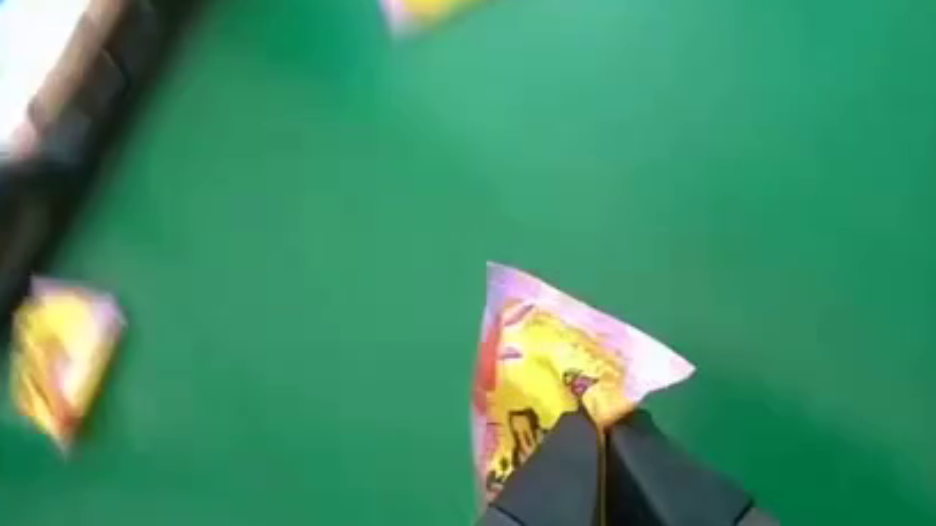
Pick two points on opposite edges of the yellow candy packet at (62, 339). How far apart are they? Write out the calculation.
True size: about 7.6 cm
Endpoints: (31, 418), (83, 288)
Size in the image = sqrt((83 - 31)^2 + (418 - 288)^2) = 140 px
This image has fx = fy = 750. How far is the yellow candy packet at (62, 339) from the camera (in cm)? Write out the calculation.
Distance from the camera = focal length * true size / size in the image = 750 * 7.6 / 140 = 40.7 cm
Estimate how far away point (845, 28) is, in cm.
19.5
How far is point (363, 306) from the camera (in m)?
0.277
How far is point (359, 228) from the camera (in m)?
0.289
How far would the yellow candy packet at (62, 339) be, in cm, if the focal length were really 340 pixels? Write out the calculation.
Distance from the camera = focal length * true size / size in the image = 340 * 7.6 / 140 = 18.5 cm
